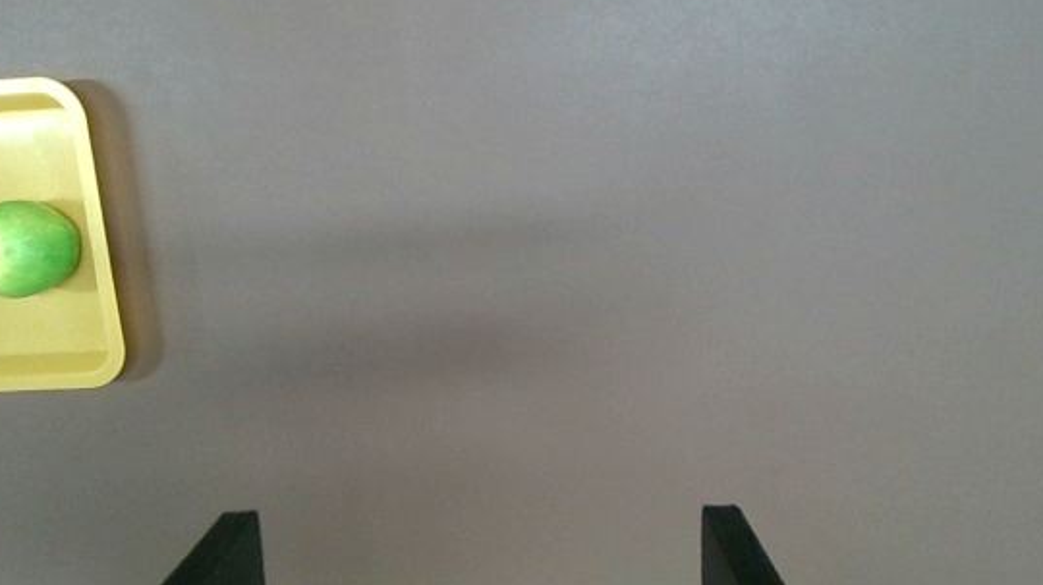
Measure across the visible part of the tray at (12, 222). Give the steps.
Physical size: about 26.6 cm
Edges: (7, 81), (18, 389)
Size in pixels = sqrt((18 - 7)^2 + (389 - 81)^2) = 308 px
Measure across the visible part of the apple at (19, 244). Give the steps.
Physical size: about 7.6 cm
Edges: (19, 201), (19, 296)
Size in pixels = 296 - 201 = 95 px
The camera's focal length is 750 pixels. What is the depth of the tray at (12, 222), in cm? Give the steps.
Depth = focal length * physical size / size in pixels = 750 * 26.6 / 308 = 64.8 cm
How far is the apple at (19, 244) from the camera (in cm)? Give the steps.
Depth = focal length * physical size / size in pixels = 750 * 7.6 / 95 = 60.0 cm
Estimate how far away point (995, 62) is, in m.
0.568
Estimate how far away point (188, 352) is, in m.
0.663
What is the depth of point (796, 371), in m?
0.628
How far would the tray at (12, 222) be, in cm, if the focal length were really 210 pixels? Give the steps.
Depth = focal length * physical size / size in pixels = 210 * 26.6 / 308 = 18.1 cm
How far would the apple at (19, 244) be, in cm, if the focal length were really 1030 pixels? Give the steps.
Depth = focal length * physical size / size in pixels = 1030 * 7.6 / 95 = 82.4 cm
